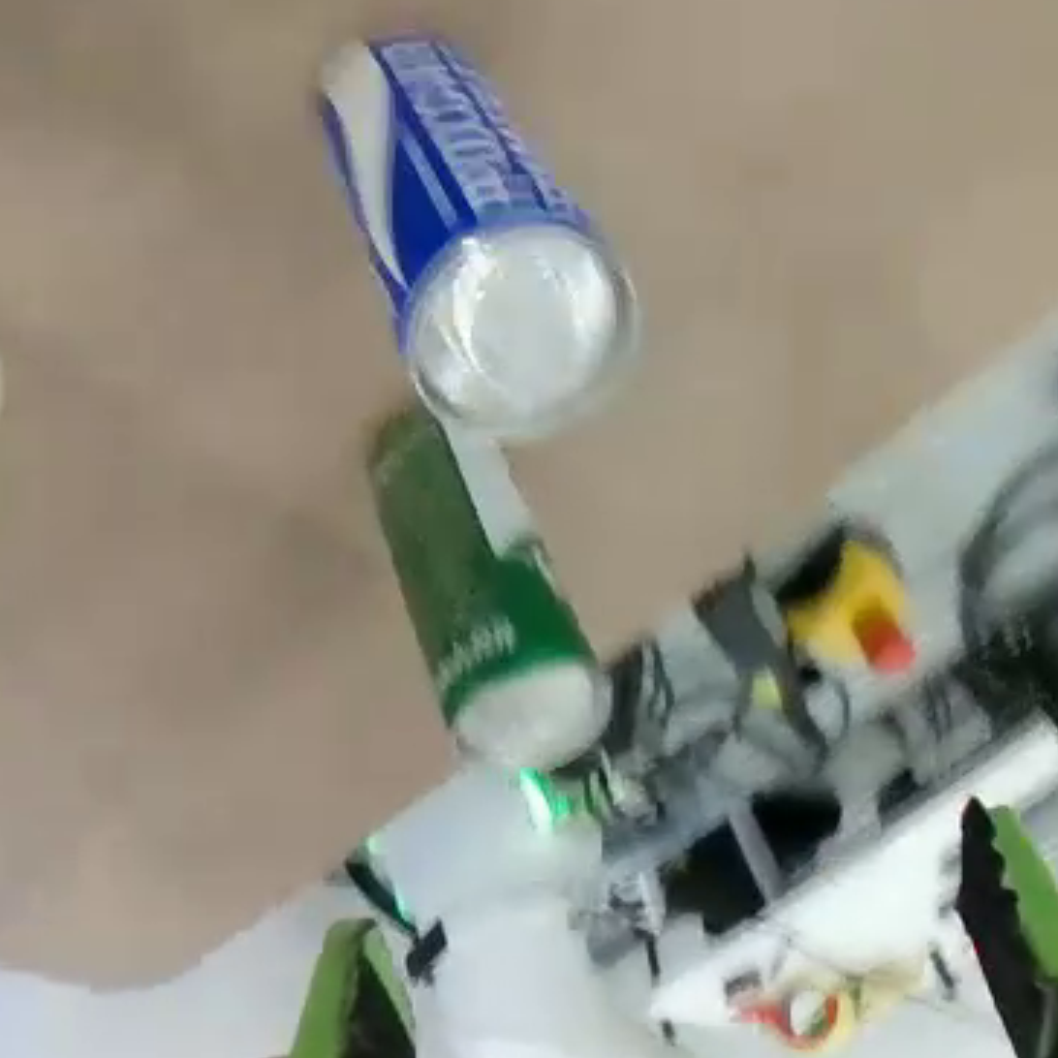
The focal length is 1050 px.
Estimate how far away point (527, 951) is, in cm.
67.1
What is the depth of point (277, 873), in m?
0.594
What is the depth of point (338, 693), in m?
0.493
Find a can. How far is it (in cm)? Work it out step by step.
Pixel: (507, 289)
Endpoints: (376, 267), (563, 192)
Apparent size = sqrt((563 - 376)^2 + (267 - 192)^2) = 201 px
True size: about 4.3 cm
Distance from the camera = focal length * true size / apparent size = 1050 * 4.3 / 201 = 22.5 cm
